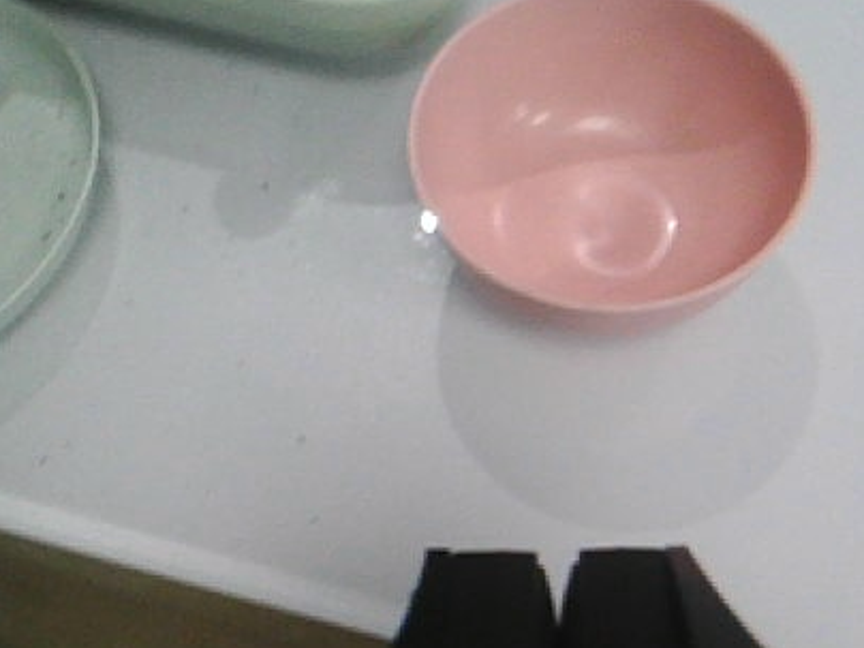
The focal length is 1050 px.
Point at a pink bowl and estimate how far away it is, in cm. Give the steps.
Location: (610, 140)
Endpoints: (411, 146), (809, 146)
Size in the image = 809 - 411 = 398 px
Actual size ≈ 13.5 cm
Distance = focal length × actual size / size in the image = 1050 × 13.5 / 398 = 35.6 cm
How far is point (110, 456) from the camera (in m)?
0.359
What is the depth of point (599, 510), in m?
0.354
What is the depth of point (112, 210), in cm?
40.1
